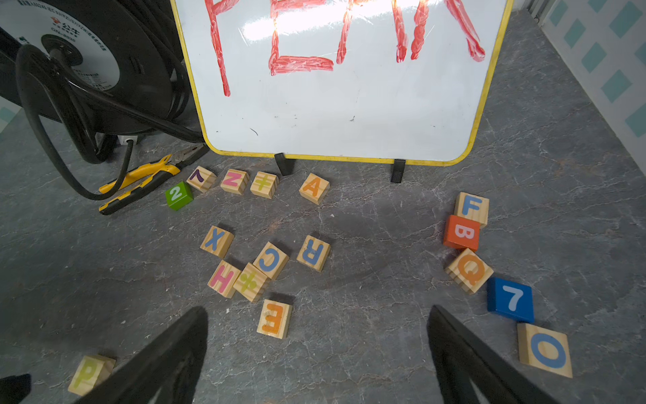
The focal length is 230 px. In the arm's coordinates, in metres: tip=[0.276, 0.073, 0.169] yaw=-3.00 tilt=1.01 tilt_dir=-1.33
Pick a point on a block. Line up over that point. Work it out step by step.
Block: at (314, 188)
Spot straight below the gripper: (344, 334)
Error right in the picture ≈ -0.030 m
Error up in the picture ≈ 0.156 m
Picture right, in the arm's axes = (cos(yaw), sin(yaw)) = (cos(-3.00), sin(-3.00)) = (-0.990, -0.141)
Picture up, in the arm's axes = (-sin(yaw), cos(yaw)) = (0.141, -0.990)
Move = error right × picture right + error up × picture up = -0.030 × (-0.990, -0.141) + 0.156 × (0.141, -0.990) = (0.052, -0.150) m
Target = tip + move = (0.276, 0.073) + (0.052, -0.150) = (0.328, -0.077) m
Length of the move = √(0.052² + (-0.150)²) = 0.159 m
Lined up before the move (within 0.02 m)? 0.159 ≥ 0.02, so no
